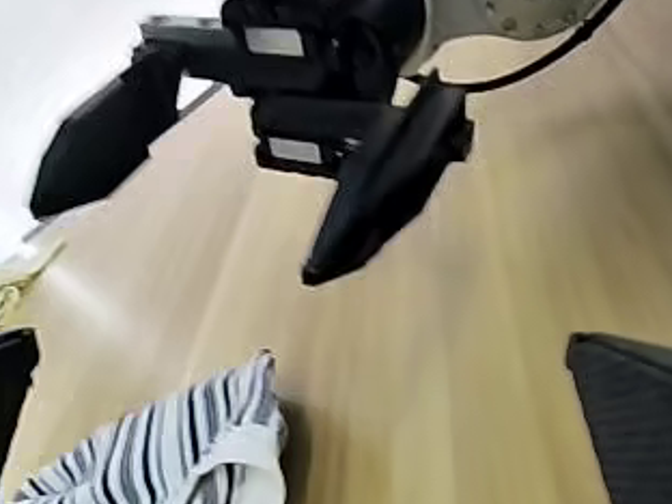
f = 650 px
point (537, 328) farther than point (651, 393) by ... 15 cm
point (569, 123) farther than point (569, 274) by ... 7 cm
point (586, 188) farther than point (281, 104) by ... 4 cm
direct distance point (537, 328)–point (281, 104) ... 12 cm
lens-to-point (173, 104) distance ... 24 cm
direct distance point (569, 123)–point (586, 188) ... 5 cm
